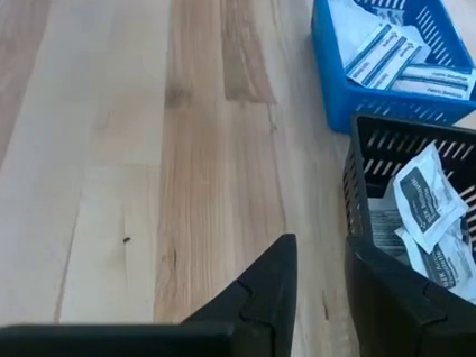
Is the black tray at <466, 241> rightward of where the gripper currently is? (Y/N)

Y.

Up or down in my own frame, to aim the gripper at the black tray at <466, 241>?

Down.

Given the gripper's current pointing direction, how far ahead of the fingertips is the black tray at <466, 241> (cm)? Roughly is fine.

11 centimetres.

